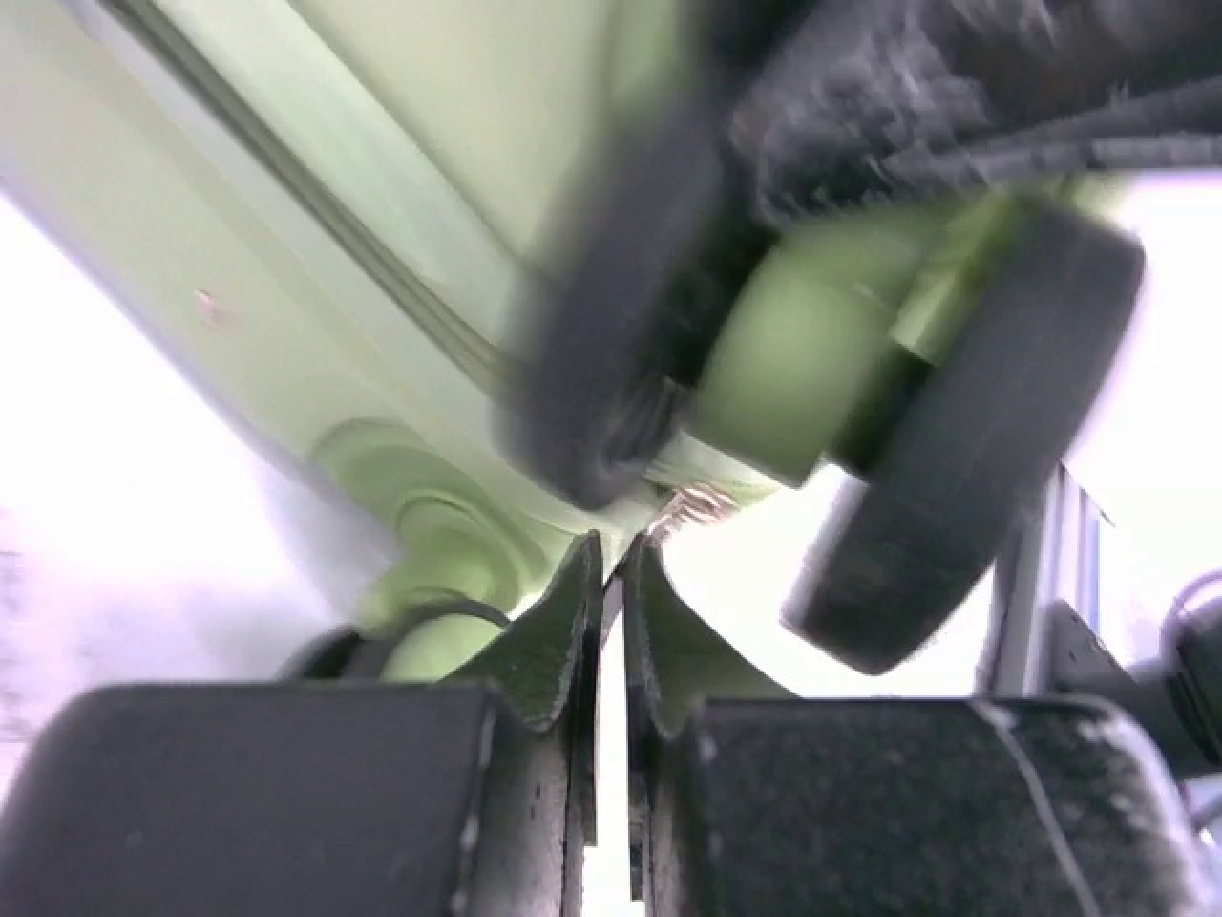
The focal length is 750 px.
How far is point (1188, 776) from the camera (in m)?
0.38
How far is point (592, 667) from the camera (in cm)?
8.7
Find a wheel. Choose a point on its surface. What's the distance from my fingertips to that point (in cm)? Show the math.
Where the fingertips would meet: at (613, 555), depth ≈ 14.9 cm
Wheel: at (978, 444), depth ≈ 6.2 cm
Ahead = object depth - fingertip depth = 6.2 - 14.9 = -8.7 cm
Right of the fingertips ≈ 3.1 cm
Down from the fingertips ≈ -2.0 cm
Straight-line distance = √(ahead² + right² + down²) = √((-8.7)² + 3.1² + (-2.0)²) = 9.4 cm
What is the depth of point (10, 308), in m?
0.21
